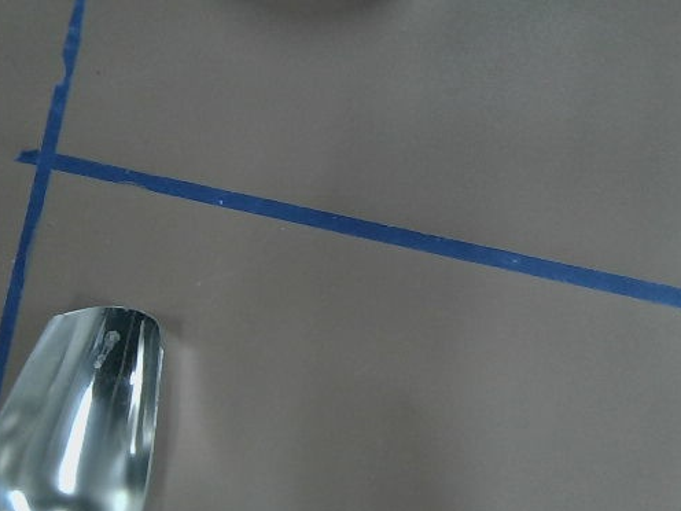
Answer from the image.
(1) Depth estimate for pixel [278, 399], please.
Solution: 362 mm
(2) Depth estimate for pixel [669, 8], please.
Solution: 332 mm
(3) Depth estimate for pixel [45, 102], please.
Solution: 397 mm
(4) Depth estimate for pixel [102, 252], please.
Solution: 386 mm
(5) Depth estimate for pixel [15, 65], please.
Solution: 402 mm
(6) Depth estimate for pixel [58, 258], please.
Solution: 391 mm
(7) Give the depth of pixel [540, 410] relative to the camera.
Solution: 335 mm
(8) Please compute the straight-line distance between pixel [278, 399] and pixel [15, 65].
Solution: 258 mm
